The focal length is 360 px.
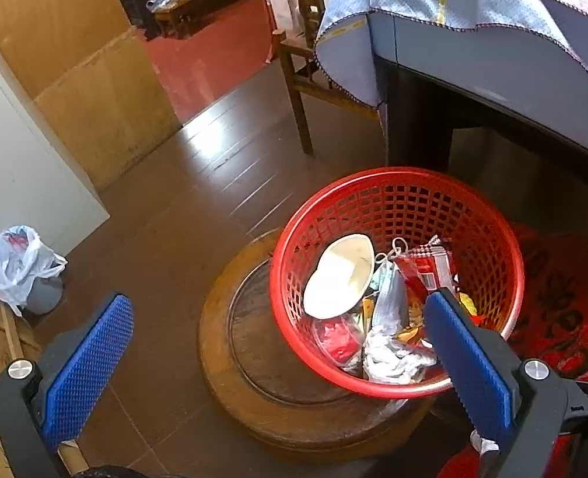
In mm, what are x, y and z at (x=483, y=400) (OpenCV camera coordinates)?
(45, 39, 70)

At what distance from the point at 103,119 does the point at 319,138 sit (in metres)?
0.928

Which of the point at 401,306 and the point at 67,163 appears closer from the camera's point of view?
the point at 401,306

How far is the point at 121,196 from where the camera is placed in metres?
1.296

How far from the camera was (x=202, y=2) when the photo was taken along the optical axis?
2616 millimetres

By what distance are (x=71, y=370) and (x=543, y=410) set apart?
0.337ft

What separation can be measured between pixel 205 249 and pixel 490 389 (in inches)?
40.74

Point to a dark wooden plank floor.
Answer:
(185, 169)

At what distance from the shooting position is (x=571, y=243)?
1.114 ft

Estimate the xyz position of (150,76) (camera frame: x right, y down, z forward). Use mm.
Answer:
(-636, -708, 1382)

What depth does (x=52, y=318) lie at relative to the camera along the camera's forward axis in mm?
988

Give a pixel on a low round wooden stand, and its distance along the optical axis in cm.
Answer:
[255,378], 42.0 cm

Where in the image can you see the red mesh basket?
(400, 192)

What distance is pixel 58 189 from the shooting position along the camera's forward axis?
1.012 metres

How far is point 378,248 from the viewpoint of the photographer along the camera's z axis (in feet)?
1.285

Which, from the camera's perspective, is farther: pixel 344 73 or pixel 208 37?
pixel 208 37

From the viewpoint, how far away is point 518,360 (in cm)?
7.1

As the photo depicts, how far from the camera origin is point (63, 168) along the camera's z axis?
99.7cm

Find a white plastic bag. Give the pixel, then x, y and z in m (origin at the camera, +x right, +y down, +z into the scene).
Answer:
(21, 269), at (-0.817, 0.121, 0.857)

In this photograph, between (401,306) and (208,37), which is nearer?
(401,306)

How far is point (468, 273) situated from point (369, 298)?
0.104 meters
